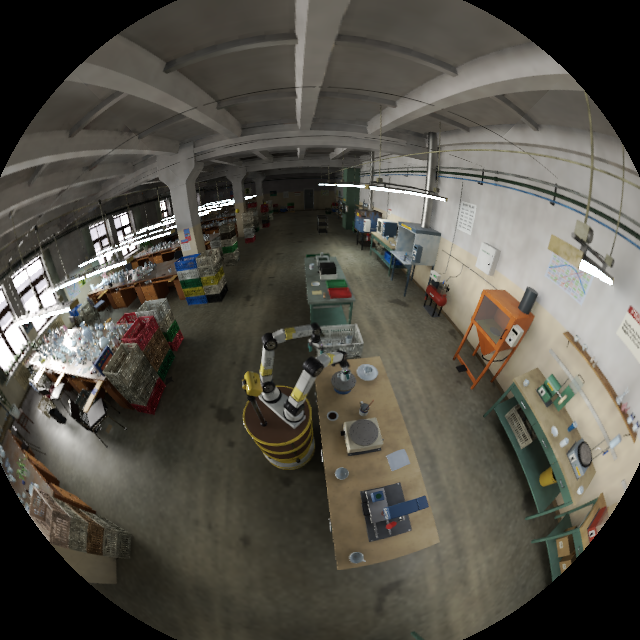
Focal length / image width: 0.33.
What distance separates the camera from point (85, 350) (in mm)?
2064

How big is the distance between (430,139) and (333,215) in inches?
490.14

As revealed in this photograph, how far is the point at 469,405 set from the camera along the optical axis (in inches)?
94.42

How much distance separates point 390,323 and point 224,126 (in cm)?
476.9

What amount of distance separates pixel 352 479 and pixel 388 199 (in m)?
7.710

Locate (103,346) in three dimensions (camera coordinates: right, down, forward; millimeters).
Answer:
(-3537, 433, 2127)

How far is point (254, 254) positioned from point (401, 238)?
522.1cm

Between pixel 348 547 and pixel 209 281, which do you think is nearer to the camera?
pixel 348 547

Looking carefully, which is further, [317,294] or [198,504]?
[317,294]

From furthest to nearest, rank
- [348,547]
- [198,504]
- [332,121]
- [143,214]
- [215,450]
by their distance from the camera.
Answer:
[143,214] → [332,121] → [215,450] → [198,504] → [348,547]

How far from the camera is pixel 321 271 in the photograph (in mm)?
3483

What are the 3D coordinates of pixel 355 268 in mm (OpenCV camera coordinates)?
(1065, -1546, 6153)

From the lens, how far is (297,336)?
4.897 ft

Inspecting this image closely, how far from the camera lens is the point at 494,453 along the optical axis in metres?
1.715

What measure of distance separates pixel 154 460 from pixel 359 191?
12069 millimetres

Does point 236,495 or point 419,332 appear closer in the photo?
point 236,495

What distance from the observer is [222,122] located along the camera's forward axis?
204.8cm

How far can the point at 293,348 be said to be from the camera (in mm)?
3478

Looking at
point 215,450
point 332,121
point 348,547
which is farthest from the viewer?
point 332,121

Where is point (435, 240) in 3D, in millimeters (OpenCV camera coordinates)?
(2573, -1771, 3993)

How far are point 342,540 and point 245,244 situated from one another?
9.804m

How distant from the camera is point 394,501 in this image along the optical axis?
100.4 centimetres

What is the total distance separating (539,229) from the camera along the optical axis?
1.523 m
